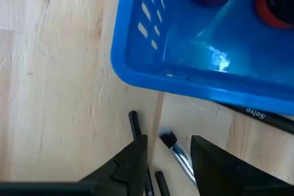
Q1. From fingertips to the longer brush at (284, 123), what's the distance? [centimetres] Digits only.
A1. 7.0

